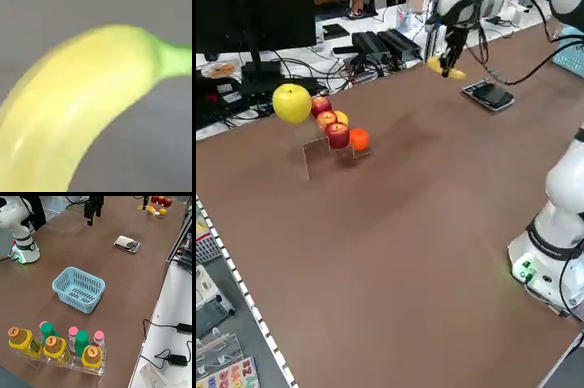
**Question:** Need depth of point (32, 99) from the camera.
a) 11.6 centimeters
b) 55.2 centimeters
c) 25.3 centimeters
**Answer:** a)

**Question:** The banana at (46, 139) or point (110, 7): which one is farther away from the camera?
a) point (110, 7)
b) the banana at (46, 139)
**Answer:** a)

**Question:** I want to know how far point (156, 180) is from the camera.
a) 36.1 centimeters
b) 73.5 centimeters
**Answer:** a)

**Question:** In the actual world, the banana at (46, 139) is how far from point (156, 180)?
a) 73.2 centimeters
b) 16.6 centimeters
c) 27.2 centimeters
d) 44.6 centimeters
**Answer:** c)

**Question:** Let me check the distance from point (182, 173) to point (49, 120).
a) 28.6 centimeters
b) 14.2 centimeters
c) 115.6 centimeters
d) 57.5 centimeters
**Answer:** a)

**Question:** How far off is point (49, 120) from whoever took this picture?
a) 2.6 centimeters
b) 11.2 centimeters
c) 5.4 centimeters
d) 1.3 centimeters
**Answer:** b)

